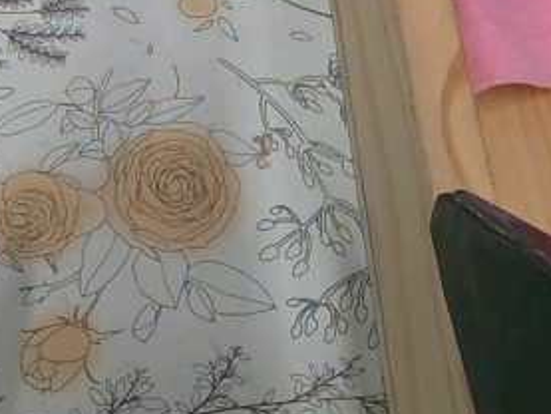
point-to-point distance pixel <428, 305>–pixel <530, 395> (cm) = 7.6
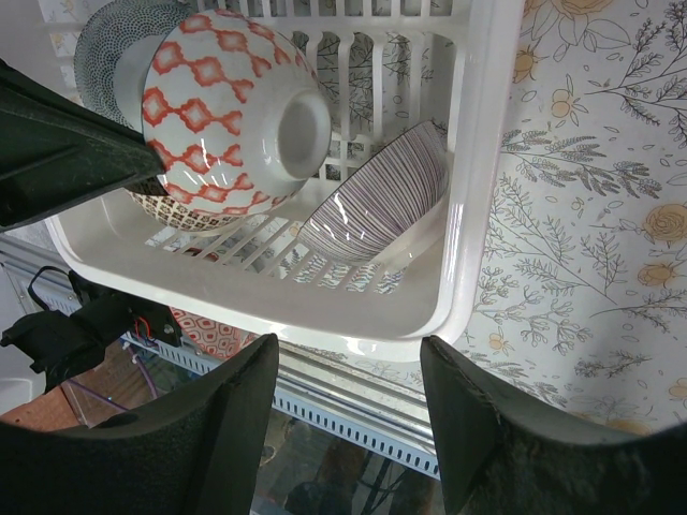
point-to-point distance pixel <449, 284>–pixel <59, 186> (cm) = 19.6
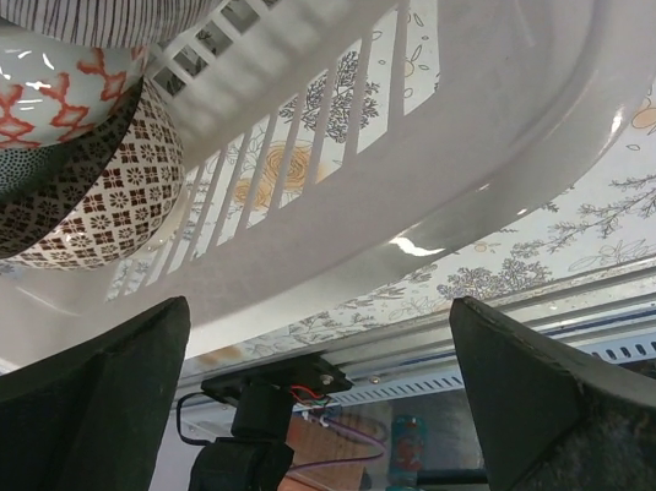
point-to-point distance pixel <402, 263>–pixel <417, 49> (cm) = 15.4
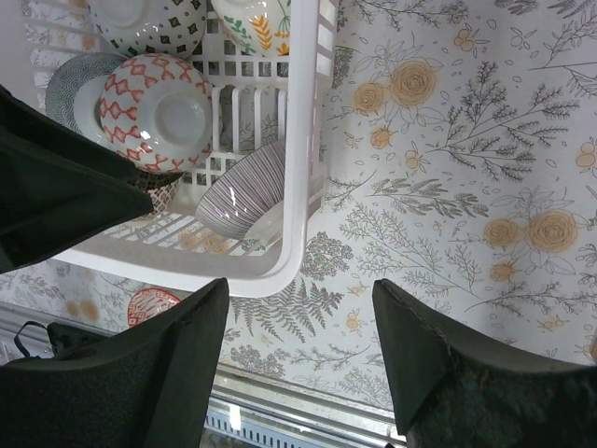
point-to-point distance pixel <165, 144>–pixel <563, 21> (cm) = 34.0
